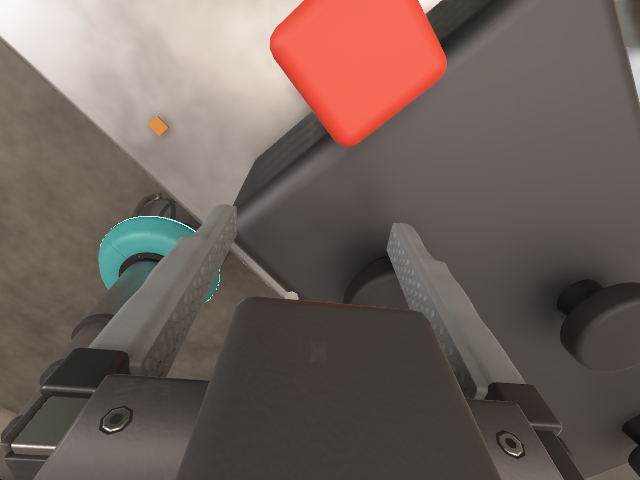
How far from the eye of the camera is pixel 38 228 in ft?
4.214

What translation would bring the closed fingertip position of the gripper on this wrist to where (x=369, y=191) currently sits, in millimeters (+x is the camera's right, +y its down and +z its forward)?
(35, -25, 33)

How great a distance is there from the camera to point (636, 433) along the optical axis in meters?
0.336

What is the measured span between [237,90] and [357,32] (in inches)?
9.42

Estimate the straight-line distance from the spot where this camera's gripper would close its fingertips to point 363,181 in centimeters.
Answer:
5.2

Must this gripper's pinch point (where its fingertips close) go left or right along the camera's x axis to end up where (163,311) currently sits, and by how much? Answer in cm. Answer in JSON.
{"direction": "left", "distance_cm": 4.1}

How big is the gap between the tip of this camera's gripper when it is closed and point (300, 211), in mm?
40

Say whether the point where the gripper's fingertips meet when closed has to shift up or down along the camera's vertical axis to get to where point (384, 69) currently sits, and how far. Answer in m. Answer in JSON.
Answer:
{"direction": "up", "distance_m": 0.066}

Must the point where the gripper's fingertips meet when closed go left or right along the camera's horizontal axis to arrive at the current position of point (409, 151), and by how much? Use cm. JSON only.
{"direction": "right", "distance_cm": 5.7}

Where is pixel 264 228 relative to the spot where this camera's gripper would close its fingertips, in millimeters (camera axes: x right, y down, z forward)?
(-34, -1, 41)

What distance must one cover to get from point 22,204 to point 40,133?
1.033 feet

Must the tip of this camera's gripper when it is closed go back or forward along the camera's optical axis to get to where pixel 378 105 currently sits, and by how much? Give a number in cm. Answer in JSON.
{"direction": "back", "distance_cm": 2.8}

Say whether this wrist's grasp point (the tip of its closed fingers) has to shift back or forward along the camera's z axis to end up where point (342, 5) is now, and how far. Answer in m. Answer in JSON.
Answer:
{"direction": "back", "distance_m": 0.046}

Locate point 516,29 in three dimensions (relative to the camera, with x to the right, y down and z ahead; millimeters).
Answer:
(102, -109, 165)

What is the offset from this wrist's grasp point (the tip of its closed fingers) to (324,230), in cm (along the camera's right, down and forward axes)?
(0.6, 0.0, 4.5)

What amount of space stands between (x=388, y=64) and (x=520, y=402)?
5.03 inches

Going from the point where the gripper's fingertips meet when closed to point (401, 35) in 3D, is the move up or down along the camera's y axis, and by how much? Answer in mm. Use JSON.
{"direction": "up", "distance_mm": 77}

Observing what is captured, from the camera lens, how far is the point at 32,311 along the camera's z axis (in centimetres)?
147.4

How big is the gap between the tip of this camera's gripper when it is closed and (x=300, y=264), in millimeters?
62

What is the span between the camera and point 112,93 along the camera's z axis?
0.326 meters
